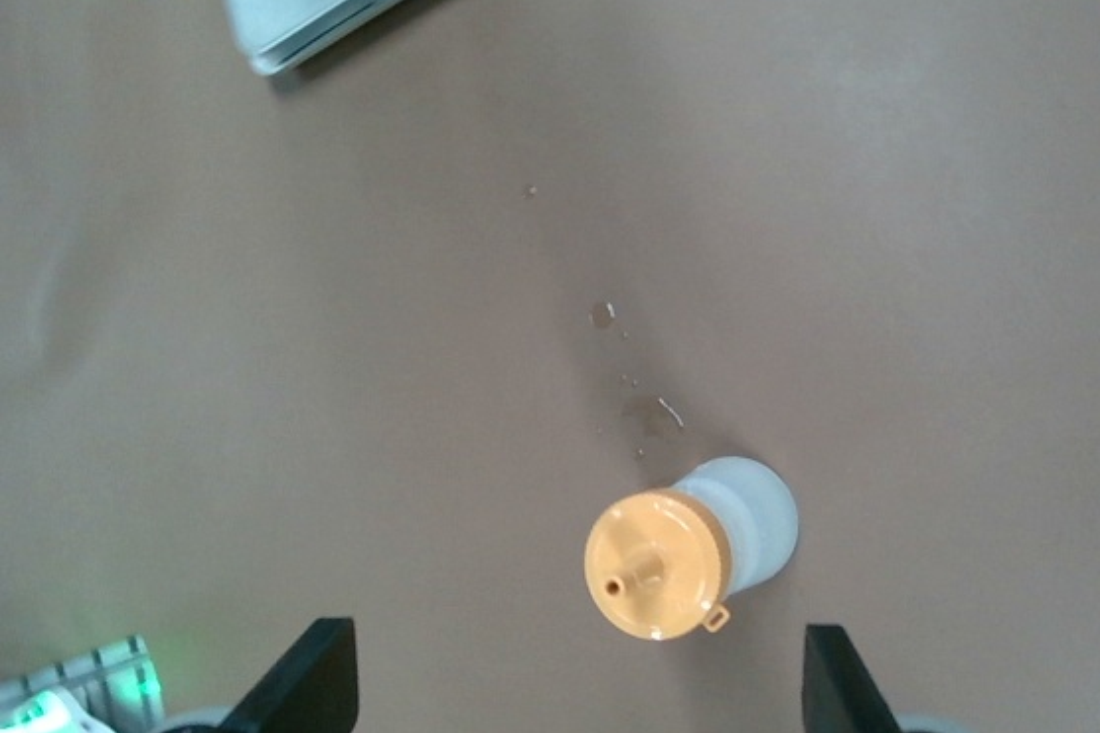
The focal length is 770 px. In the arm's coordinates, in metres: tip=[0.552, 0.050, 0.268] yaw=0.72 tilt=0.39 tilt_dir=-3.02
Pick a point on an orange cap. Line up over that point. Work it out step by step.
Orange cap: at (660, 556)
Spot straight below the gripper: (709, 558)
Gap right in the image ≈ -0.018 m
Gap up in the image ≈ 0.001 m
Image right, in the arm's axes = (cos(yaw), sin(yaw)) = (cos(0.72), sin(0.72)) = (0.752, 0.659)
Image up, in the arm's axes = (-sin(yaw), cos(yaw)) = (-0.659, 0.752)
Move = gap right * image right + gap up * image up = -0.018 * (0.752, 0.659) + 0.001 * (-0.659, 0.752) = (-0.014, -0.011) m
New position = tip + move = (0.552, 0.050) + (-0.014, -0.011) = (0.538, 0.039) m
Length of the move = sqrt((-0.014)^2 + (-0.011)^2) = 0.018 m
Lined up before the move (within 0.02 m)? 0.018 < 0.02, so yes
